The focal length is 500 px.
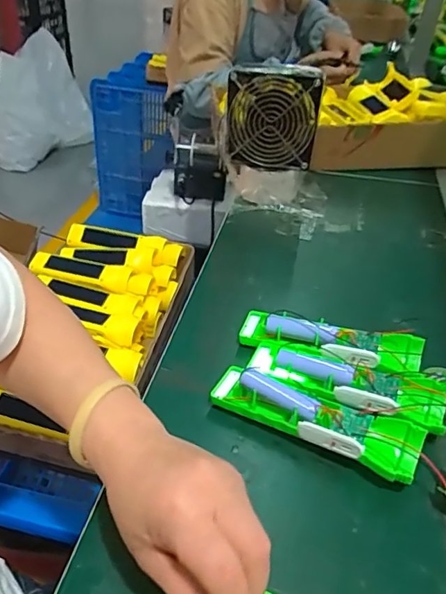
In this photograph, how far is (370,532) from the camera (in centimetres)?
34.4

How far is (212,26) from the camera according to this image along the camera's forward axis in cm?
105.4

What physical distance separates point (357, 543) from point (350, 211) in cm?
48.4

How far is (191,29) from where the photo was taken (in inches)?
42.11

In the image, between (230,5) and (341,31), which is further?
(341,31)

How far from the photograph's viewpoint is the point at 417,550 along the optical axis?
1.098 feet

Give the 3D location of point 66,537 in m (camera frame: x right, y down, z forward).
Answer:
(-0.167, 0.256, 0.510)

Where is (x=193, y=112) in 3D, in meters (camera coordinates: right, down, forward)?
(-0.069, -0.413, 1.153)

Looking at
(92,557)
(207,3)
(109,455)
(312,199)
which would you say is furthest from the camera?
(207,3)

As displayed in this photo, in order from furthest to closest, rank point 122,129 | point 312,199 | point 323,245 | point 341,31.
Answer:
1. point 122,129
2. point 341,31
3. point 312,199
4. point 323,245

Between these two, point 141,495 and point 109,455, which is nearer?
point 141,495

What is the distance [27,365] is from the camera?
1.091ft

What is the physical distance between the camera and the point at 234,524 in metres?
0.241

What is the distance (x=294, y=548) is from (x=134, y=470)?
14.0cm

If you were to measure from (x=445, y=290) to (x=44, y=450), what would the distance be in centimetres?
48.7

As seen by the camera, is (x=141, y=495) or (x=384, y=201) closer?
(x=141, y=495)

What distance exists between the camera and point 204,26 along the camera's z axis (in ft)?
3.479

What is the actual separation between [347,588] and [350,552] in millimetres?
24

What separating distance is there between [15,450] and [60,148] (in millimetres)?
2261

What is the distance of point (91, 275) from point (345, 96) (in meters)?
0.542

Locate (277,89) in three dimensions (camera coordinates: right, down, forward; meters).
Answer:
(0.068, -0.266, 0.669)

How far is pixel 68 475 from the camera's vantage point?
0.581m

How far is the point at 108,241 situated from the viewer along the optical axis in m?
0.819
